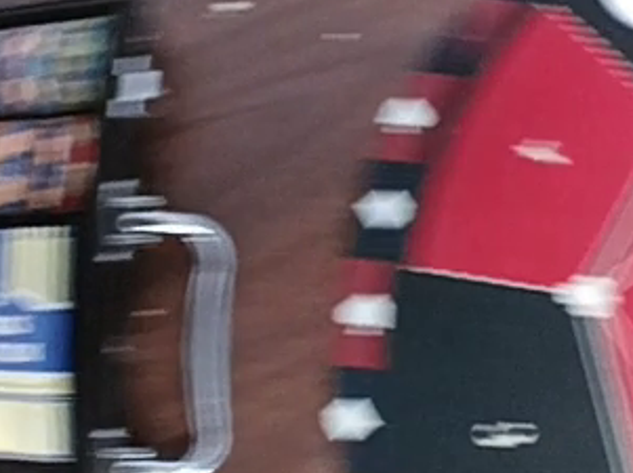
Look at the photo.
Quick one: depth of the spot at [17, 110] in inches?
11.0 inches
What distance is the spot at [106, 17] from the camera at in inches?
11.1 inches
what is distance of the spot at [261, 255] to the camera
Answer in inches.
11.3 inches
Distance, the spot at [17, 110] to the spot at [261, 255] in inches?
4.8 inches
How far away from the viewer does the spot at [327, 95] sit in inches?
11.8 inches
